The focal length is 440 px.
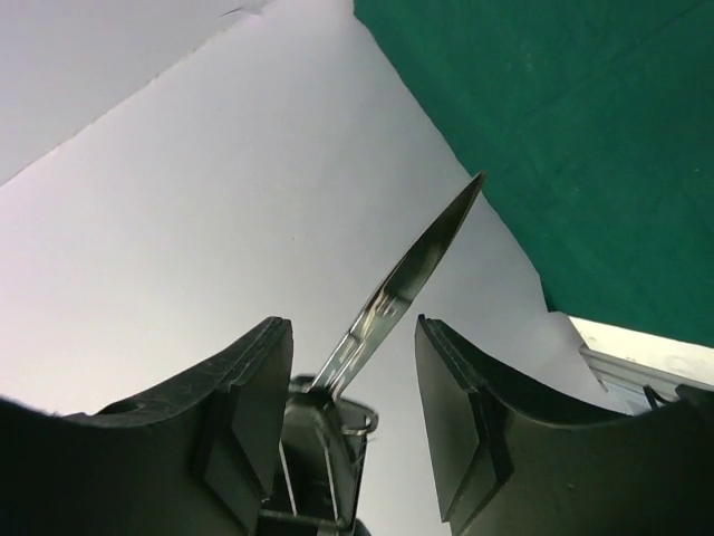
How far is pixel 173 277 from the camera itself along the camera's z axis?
0.674 meters

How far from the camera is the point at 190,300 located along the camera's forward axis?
677mm

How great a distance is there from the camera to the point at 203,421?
0.221 ft

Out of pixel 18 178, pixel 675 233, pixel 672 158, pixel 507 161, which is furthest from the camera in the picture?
pixel 18 178

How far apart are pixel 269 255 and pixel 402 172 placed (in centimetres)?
25.0

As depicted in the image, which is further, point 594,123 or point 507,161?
point 507,161

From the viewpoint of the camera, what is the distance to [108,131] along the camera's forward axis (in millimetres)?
661

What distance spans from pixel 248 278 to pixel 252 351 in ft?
1.954

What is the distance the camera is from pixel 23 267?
0.648m

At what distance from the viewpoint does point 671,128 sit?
0.329 metres

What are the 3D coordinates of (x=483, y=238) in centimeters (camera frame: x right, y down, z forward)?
(21.2, -4.6, 72.3)

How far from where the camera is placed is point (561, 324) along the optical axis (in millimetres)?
739

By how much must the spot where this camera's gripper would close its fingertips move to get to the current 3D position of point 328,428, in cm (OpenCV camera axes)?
(-0.7, 4.3, 1.8)

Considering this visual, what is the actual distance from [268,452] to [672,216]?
41.3 cm

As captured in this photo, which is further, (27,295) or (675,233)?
(27,295)

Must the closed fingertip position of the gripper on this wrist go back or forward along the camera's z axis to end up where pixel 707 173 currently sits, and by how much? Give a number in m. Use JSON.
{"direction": "forward", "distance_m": 0.176}

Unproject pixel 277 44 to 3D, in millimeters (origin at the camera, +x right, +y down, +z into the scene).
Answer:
(-122, -349, 686)

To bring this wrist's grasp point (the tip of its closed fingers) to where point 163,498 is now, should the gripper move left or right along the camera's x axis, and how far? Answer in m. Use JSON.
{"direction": "left", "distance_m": 0.022}

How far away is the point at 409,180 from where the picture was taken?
2.331 feet

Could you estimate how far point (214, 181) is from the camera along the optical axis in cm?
67.9

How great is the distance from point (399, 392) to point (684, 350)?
38.4 cm

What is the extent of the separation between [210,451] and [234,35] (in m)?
0.742

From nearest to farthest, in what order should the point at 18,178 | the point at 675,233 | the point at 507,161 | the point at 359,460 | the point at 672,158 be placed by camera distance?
the point at 359,460 < the point at 672,158 < the point at 675,233 < the point at 507,161 < the point at 18,178

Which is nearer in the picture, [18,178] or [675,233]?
[675,233]

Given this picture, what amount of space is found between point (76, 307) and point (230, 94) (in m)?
0.401

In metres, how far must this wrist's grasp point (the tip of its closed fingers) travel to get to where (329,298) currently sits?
0.552

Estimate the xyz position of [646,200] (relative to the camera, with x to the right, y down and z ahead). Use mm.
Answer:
(265, -60, 395)
